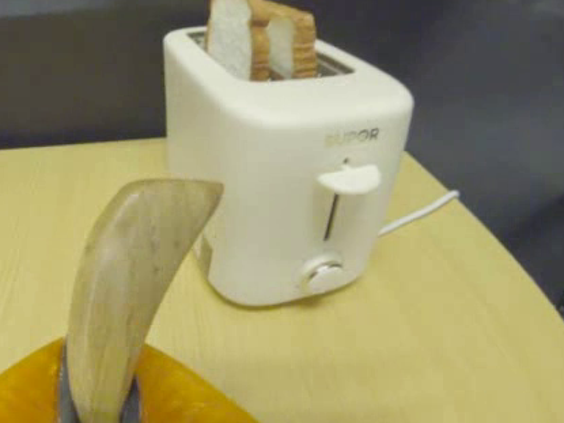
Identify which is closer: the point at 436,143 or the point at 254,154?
the point at 254,154

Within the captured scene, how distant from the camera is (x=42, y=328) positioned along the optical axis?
249 mm

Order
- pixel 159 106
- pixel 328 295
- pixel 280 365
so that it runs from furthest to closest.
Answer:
pixel 159 106 → pixel 328 295 → pixel 280 365

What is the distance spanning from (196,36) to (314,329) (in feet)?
0.903

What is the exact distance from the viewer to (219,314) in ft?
0.937

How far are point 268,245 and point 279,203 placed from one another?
0.113 ft

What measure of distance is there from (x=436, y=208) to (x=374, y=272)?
0.123 metres

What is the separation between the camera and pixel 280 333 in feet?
0.917

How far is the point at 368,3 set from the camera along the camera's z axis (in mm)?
420

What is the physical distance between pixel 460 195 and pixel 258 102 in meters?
0.458

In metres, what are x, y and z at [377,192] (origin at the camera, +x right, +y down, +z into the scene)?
(0.058, -0.012, 0.265)

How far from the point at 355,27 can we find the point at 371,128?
264 mm

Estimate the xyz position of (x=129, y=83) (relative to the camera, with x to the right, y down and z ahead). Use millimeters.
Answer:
(-150, -151, 425)

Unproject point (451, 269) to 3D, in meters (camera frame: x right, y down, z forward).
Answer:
(0.145, 0.053, 0.348)

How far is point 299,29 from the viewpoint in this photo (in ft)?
0.887

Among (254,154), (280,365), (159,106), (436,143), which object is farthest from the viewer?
(436,143)

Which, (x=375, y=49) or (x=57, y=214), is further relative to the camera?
(x=375, y=49)

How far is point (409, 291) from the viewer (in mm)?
324

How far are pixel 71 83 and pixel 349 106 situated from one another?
32.2cm

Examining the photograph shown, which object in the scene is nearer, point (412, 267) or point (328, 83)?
point (328, 83)

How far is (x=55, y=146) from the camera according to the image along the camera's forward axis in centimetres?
45.6

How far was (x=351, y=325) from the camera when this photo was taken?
0.293 meters

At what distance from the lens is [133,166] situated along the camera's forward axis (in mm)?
429
